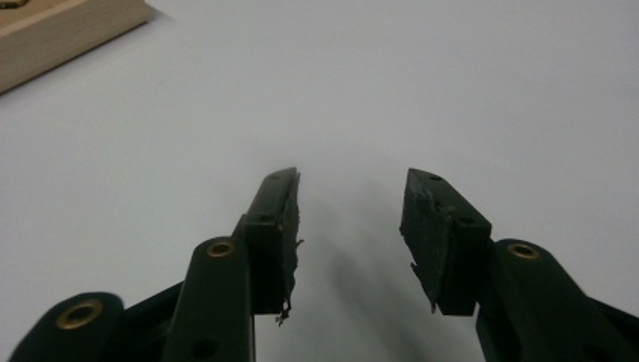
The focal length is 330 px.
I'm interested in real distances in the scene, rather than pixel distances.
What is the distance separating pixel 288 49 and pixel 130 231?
0.146 meters

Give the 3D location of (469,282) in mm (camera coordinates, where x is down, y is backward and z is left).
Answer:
(23, -74, -34)

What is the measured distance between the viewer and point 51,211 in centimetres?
15.4

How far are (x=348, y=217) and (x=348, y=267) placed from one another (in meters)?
0.023

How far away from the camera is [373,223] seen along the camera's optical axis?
0.472ft

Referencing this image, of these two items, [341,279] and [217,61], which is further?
[217,61]

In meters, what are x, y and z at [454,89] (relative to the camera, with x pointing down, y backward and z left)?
(-0.054, -0.190, -0.079)

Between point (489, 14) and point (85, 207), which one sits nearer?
point (85, 207)

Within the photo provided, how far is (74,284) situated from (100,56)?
163 millimetres

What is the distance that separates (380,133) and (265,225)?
0.115 m

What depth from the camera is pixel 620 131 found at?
0.554ft

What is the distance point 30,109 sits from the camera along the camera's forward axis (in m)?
0.193

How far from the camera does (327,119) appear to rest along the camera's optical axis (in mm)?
180

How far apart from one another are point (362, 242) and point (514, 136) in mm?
101

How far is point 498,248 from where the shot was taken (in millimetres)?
69

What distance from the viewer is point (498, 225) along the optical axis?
0.463 ft

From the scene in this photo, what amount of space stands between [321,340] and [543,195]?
11.8 cm

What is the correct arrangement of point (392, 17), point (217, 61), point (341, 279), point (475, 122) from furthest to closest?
1. point (392, 17)
2. point (217, 61)
3. point (475, 122)
4. point (341, 279)

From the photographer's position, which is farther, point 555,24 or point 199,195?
point 555,24

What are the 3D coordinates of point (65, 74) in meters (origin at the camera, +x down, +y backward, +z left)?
(-0.070, -0.212, 0.165)

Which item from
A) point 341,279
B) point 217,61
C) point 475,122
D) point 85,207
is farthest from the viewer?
point 217,61

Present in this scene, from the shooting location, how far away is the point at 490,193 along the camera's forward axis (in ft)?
0.493

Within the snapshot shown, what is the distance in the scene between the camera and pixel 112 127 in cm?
18.3
